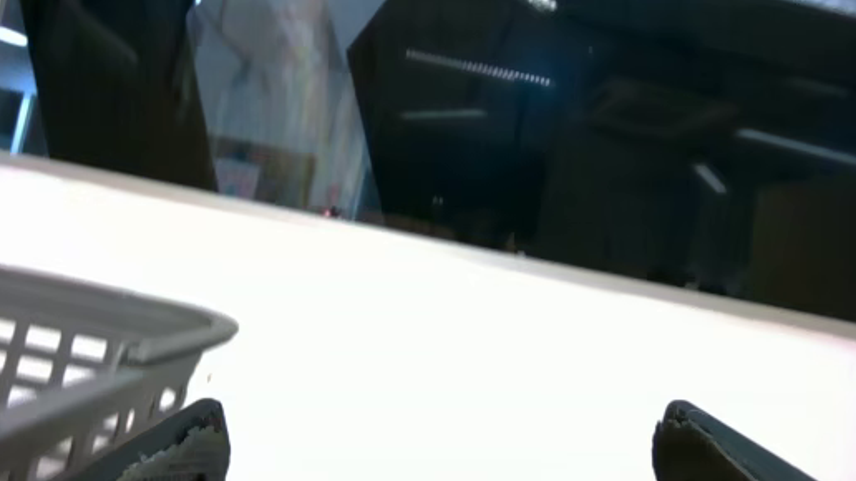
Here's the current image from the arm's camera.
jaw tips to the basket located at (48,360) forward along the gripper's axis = 250 millimetres
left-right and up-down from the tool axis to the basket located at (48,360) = left by 295 millimetres, down by 187 millimetres
